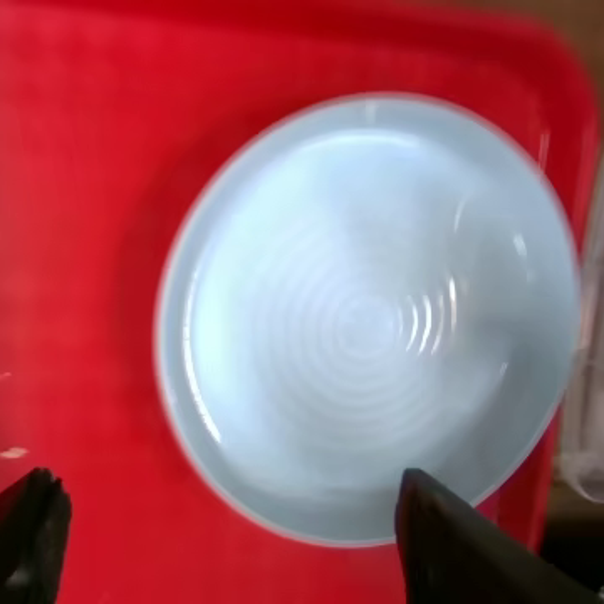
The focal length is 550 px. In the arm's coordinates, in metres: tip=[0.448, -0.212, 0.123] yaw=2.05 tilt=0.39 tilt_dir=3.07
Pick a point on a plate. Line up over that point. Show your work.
Plate: pixel (368, 319)
Going straight down, the gripper lands at: (164, 349)
Offset right in the image ≈ 0.090 m
Offset up in the image ≈ 0.008 m
Image right, in the arm's axes = (cos(yaw), sin(yaw)) = (cos(2.05), sin(2.05)) = (-0.461, 0.887)
Image up, in the arm's axes = (-sin(yaw), cos(yaw)) = (-0.887, -0.461)
Move = offset right * image right + offset up * image up = 0.090 * (-0.461, 0.887) + 0.008 * (-0.887, -0.461) = (-0.049, 0.076) m
New position = tip + move = (0.448, -0.212) + (-0.049, 0.076) = (0.399, -0.136) m
Length of the move = sqrt((-0.049)^2 + 0.076^2) = 0.090 m
Lined up already (within 0.02 m)? 0.090 >= 0.02, so no
